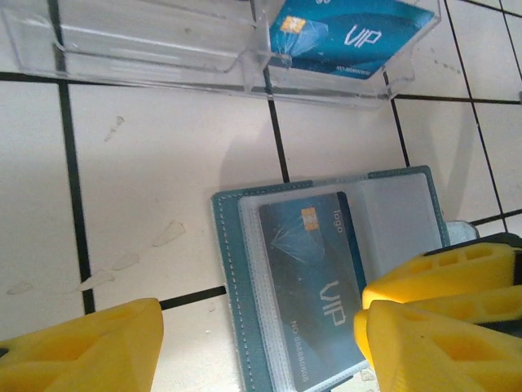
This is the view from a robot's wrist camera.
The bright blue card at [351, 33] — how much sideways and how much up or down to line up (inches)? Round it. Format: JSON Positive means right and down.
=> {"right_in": 2, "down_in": -3}
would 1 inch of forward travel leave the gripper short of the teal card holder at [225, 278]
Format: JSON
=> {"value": true}
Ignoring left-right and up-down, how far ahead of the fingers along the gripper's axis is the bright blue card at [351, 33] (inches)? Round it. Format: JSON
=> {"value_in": 5}
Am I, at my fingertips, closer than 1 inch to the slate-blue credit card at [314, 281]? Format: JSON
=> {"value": false}
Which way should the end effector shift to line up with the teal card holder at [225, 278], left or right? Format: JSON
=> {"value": "left"}
